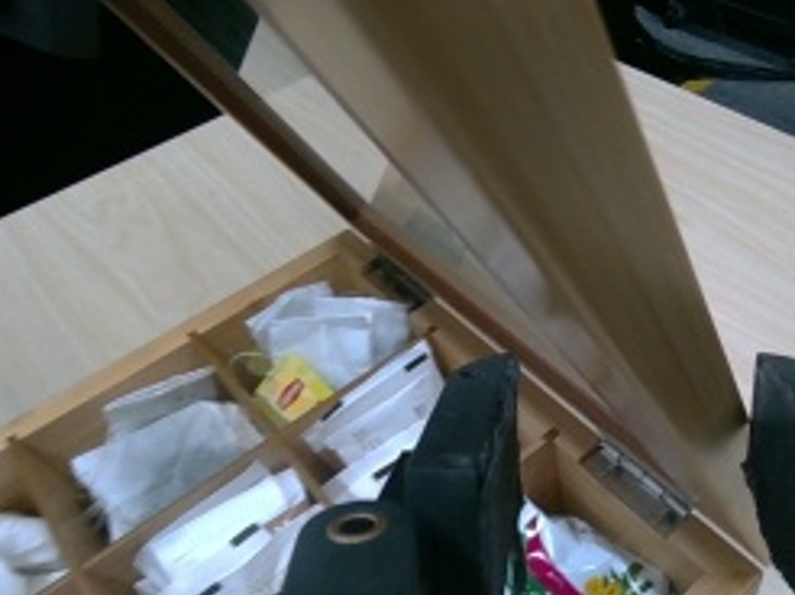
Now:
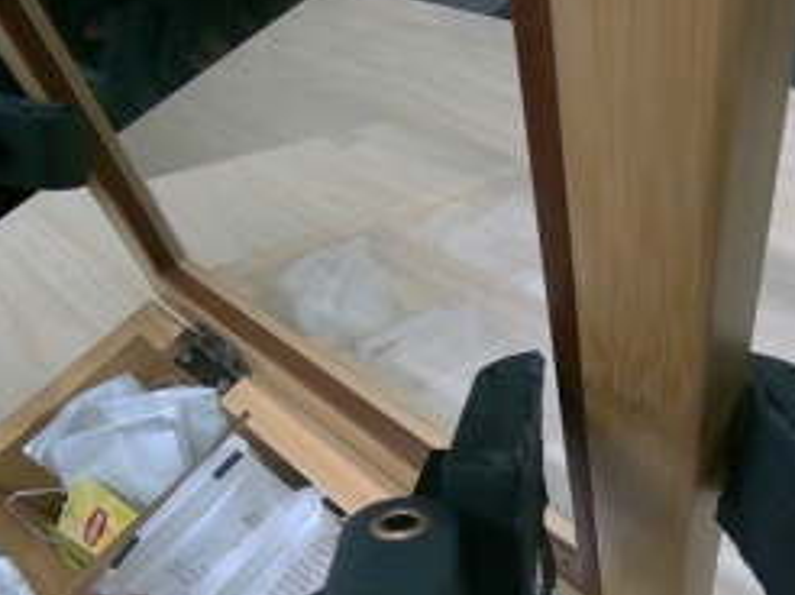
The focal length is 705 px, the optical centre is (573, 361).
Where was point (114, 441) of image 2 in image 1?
[318, 329]
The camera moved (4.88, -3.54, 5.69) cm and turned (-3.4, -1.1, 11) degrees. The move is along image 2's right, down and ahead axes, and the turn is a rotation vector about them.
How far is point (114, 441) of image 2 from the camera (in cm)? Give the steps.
Match in image 1: (318, 329)
Lens distortion: small
Corrected for the turn = (318, 329) rotated by (3.4, 1.1, -11) degrees = (327, 335)
Shift in x = 327 - 114 = 213 px
Pixels from centre = 327 - 573 = -246 px
Depth = (focal length * move right - pixels from centre * move ahead) / shift = (705 * 4.88 - (-246) * 5.69) / 213 = (3440.4 - (-1399.74)) / 213 = 4840.14 / 213 = 22.7 cm
